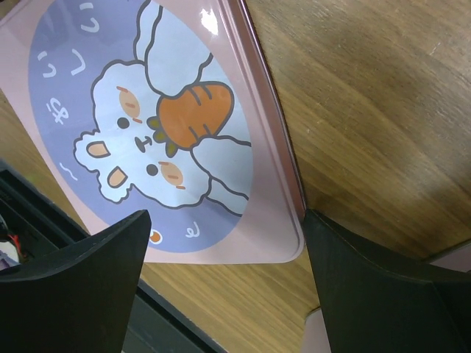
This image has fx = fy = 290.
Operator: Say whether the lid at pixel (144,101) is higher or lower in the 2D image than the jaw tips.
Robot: higher
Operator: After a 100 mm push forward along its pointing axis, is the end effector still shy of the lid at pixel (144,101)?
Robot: nope
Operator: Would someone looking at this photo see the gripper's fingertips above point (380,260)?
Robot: yep
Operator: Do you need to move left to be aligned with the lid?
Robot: yep
